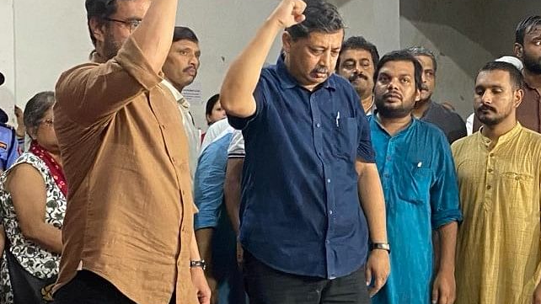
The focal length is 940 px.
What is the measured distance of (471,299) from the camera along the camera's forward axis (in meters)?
3.37

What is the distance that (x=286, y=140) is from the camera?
2825 millimetres

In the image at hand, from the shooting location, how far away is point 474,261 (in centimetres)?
337

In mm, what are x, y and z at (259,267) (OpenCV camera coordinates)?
(-33, 345, 2800)

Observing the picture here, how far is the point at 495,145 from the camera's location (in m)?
3.40

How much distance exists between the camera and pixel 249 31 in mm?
6747

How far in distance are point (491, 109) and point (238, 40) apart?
3495 millimetres

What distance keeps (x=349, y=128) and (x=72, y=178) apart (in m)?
0.99

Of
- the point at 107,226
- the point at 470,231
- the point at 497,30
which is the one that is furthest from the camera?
the point at 497,30

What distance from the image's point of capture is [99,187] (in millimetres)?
2190

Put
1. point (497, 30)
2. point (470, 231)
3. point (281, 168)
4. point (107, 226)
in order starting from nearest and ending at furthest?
point (107, 226) → point (281, 168) → point (470, 231) → point (497, 30)

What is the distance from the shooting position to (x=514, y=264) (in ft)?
10.7

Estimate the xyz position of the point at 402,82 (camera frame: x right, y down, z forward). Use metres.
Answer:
(0.49, -0.26, 3.44)

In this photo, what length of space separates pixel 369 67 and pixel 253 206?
120 centimetres

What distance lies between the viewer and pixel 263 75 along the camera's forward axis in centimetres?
289

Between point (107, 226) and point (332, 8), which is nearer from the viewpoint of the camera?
point (107, 226)

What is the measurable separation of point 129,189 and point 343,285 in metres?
0.88

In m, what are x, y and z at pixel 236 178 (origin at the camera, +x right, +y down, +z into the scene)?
(-0.12, 0.10, 3.40)

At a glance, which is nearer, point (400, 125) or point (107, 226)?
point (107, 226)

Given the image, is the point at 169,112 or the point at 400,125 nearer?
the point at 169,112

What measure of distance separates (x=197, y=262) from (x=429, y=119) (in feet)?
7.49

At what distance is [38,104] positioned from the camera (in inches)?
145

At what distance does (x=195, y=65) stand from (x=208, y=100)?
2.32 metres
